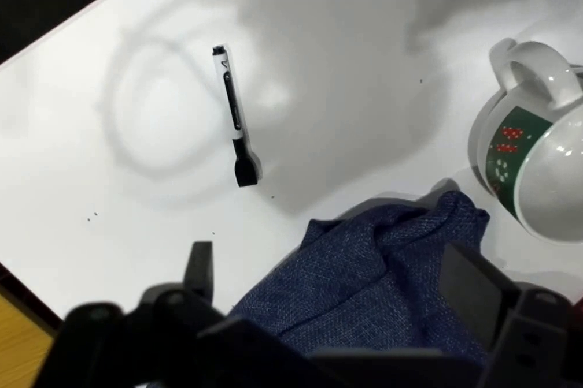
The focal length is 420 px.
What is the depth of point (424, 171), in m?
0.392
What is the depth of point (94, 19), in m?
0.318
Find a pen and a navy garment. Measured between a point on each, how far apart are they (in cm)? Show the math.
Pen: pixel (236, 121), depth ~ 35.8 cm
Navy garment: pixel (370, 288), depth ~ 38.1 cm
Difference across the image ~ 18.8 cm
Depth difference = 38.1 - 35.8 = 2.3 cm
Distance = sqrt(difference across the image**2 + depth difference**2) = sqrt(18.8**2 + 2.3**2) = 18.9 cm
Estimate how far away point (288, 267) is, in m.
0.393
